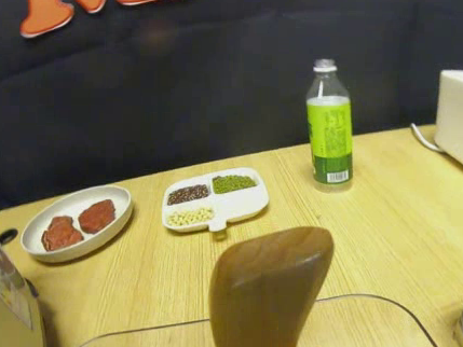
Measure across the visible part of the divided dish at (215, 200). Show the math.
Actual size ≈ 16.0 cm
Edge pixels: (162, 214), (266, 190)
Size in pixels = √((266 - 162)² + (214 - 190)²) = 107 px
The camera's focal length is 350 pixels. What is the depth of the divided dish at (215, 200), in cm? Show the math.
Depth = focal length × actual size / size in pixels = 350 × 16.0 / 107 = 52.3 cm
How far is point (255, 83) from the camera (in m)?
0.633
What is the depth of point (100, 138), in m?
0.644
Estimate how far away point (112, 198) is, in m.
0.559
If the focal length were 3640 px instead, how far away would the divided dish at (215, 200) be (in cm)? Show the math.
Depth = focal length × actual size / size in pixels = 3640 × 16.0 / 107 = 544.3 cm
